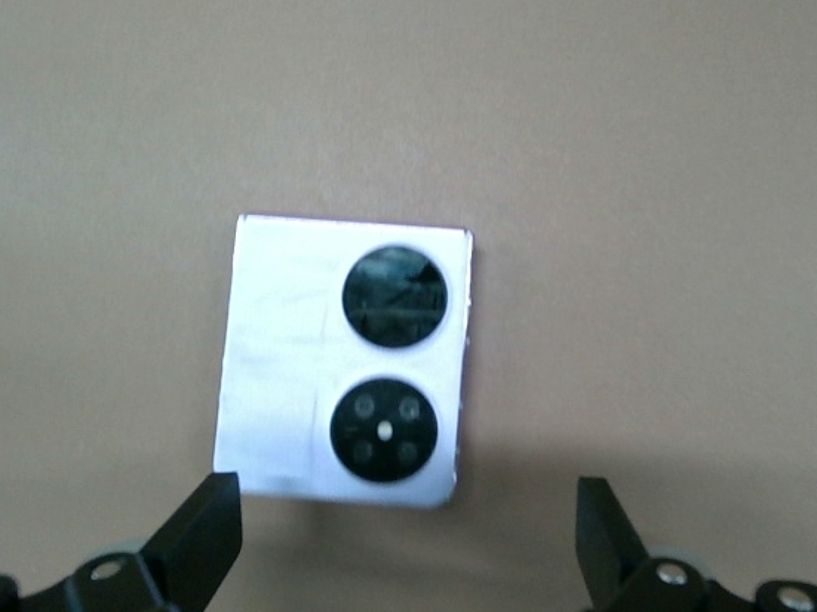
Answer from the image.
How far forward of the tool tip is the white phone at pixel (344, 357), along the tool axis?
0.017 m
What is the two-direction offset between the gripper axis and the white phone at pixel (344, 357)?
left: 0.022 m, up: 0.035 m
